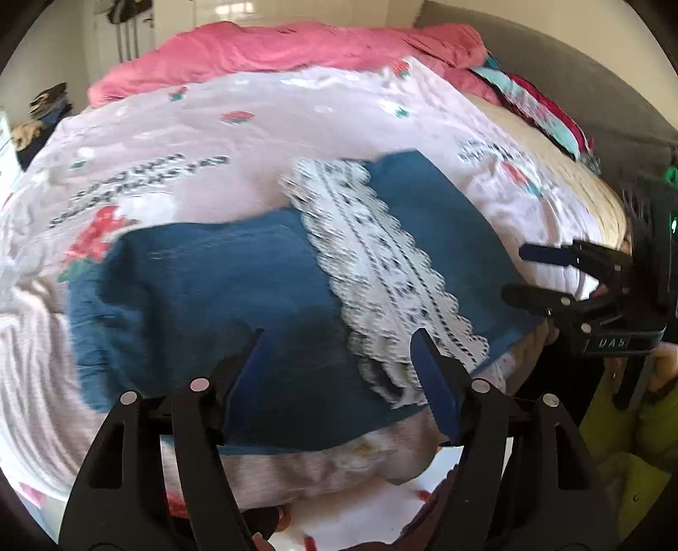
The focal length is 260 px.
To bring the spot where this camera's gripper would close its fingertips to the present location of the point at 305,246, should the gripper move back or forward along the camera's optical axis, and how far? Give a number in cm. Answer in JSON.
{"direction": "forward", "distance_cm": 4.2}

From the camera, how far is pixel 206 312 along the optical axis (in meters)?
0.131

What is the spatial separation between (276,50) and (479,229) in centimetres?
78.6

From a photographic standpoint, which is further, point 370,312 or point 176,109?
point 176,109

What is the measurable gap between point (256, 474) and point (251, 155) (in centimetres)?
31.2

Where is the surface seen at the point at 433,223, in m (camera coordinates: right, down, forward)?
(0.081, -0.040, 0.211)

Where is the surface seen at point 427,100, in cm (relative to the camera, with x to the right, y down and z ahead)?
(21.5, -41.2, 51.1)

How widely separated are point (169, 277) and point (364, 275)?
0.122 m

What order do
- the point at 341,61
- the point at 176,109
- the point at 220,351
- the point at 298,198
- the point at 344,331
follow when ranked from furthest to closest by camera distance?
the point at 341,61, the point at 176,109, the point at 298,198, the point at 344,331, the point at 220,351

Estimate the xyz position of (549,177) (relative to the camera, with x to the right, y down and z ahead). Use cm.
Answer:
(45.1, -19.8, 39.8)

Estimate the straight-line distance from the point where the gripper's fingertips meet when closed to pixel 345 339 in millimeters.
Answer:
17

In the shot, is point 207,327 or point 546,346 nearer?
point 207,327

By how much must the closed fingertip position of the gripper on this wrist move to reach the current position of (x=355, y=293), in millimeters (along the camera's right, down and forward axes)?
(11, -20, 30)

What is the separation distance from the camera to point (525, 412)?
0.061 m

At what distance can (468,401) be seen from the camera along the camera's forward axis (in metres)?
0.068

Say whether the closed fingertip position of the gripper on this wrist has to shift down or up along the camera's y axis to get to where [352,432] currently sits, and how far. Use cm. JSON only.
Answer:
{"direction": "down", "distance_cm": 5.1}

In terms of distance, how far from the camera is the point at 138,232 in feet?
0.437

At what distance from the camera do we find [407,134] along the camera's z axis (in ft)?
1.219

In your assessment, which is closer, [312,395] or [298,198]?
[312,395]

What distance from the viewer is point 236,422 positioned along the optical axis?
0.227 feet

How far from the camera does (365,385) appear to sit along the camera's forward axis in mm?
134

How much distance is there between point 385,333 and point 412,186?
0.497 feet

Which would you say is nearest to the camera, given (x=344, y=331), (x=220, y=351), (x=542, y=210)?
(x=220, y=351)

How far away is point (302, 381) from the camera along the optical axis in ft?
0.412

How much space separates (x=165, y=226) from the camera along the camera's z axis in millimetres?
148

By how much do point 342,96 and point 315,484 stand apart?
1.928 ft

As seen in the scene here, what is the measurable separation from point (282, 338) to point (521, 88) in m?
1.351
